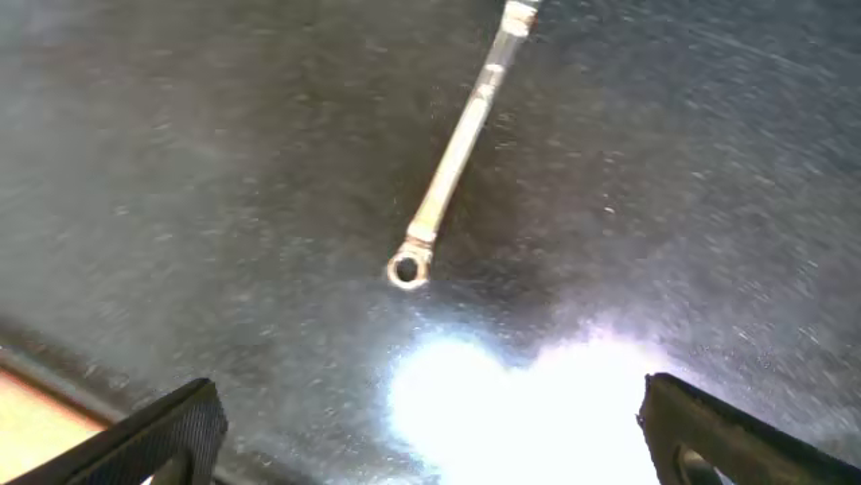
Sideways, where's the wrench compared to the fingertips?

left by 17 mm

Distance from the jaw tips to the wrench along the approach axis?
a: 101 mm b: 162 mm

b

